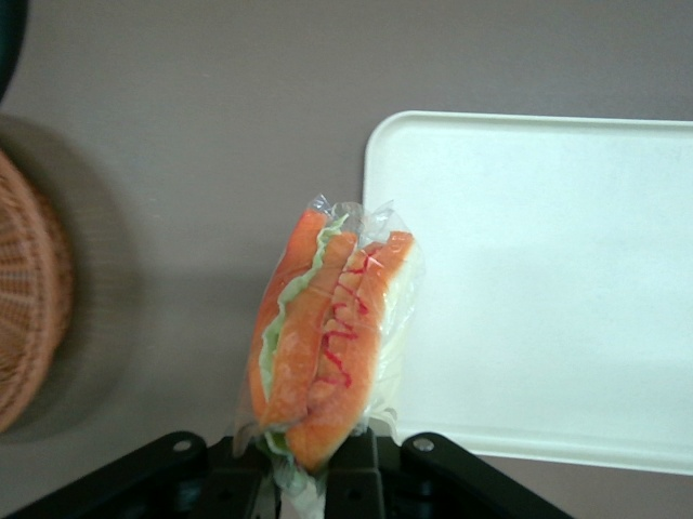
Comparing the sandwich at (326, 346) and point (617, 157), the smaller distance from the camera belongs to the sandwich at (326, 346).
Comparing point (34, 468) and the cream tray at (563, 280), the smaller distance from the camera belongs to the cream tray at (563, 280).
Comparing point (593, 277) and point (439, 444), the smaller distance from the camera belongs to point (439, 444).
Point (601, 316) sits 32.7 cm from the camera.
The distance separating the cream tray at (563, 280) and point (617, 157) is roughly 10.0 cm.
